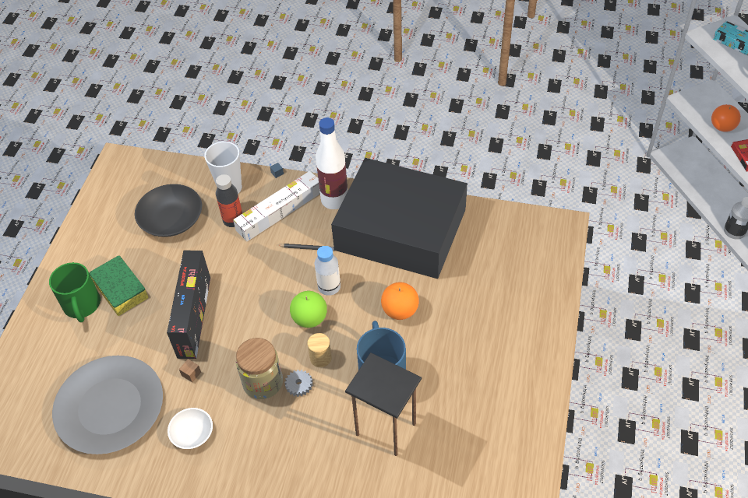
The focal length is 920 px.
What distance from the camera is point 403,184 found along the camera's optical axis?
189.4 cm

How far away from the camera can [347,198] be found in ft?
6.157

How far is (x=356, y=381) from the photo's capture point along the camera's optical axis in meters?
1.528

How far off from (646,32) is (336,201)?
6.019 feet

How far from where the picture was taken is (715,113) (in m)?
2.604

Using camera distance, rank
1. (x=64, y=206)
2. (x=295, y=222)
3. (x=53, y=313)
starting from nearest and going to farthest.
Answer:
1. (x=53, y=313)
2. (x=295, y=222)
3. (x=64, y=206)

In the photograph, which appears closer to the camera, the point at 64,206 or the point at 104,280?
the point at 104,280

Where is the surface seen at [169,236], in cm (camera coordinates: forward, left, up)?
(191.0, 42.5, 2.7)

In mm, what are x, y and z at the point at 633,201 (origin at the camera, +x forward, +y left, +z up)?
(2823, -798, 145)

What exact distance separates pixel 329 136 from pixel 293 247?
0.249 metres

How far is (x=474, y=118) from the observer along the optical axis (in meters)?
3.063

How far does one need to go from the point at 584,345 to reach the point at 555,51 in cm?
120.8

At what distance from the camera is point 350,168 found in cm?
294.7

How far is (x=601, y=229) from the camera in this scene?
2.763 metres

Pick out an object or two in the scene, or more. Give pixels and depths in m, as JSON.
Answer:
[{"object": "bowl", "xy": [168, 210], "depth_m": 1.984}, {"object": "pen", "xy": [302, 247], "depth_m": 1.906}]

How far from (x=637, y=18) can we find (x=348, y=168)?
4.120ft

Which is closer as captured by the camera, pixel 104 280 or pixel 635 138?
pixel 104 280

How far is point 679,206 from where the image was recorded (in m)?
2.806
